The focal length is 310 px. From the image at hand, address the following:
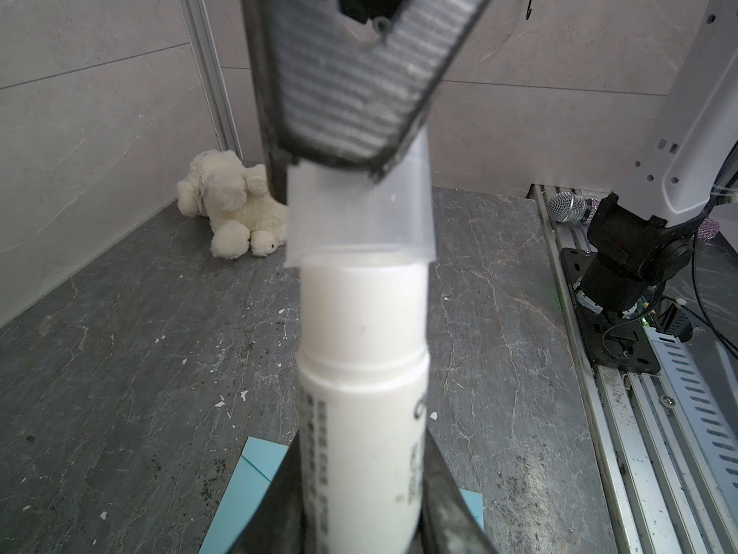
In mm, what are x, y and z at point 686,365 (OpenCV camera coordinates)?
(365, 95, 366)

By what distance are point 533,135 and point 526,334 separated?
409 millimetres

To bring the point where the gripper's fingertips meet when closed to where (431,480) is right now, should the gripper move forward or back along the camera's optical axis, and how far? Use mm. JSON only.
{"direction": "back", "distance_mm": 24}

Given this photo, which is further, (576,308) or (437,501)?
(576,308)

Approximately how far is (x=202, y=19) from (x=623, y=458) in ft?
3.05

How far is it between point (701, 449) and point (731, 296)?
0.863ft

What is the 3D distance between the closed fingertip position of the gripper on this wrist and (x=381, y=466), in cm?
4.6

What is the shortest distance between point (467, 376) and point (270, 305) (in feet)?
0.87

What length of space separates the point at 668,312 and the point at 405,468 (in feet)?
1.74

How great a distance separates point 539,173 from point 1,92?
87.0cm

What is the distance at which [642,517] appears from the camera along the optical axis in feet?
0.89

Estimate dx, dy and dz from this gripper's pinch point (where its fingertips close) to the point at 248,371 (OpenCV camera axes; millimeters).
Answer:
(-136, 54, 261)

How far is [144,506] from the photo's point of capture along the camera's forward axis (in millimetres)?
270

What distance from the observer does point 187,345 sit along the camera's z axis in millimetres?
380

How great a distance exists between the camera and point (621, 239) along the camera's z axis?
34.1 centimetres

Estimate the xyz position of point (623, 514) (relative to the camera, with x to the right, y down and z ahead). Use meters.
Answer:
(0.213, 0.185, 0.271)

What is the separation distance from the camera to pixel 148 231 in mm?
541

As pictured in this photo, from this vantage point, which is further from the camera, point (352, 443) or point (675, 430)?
point (675, 430)

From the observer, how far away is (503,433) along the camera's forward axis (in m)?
0.31

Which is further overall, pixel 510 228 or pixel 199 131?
pixel 199 131

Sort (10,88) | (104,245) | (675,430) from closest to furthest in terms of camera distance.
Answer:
(675,430), (10,88), (104,245)

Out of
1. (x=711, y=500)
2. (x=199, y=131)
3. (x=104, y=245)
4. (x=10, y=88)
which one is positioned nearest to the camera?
(x=711, y=500)

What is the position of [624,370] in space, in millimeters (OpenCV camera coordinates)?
(292, 99, 363)

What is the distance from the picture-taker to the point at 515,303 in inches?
17.03

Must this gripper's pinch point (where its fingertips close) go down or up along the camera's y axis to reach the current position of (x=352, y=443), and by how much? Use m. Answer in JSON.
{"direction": "up", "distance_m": 0.021}

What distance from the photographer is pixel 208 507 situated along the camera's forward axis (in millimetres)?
270

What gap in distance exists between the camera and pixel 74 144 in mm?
461
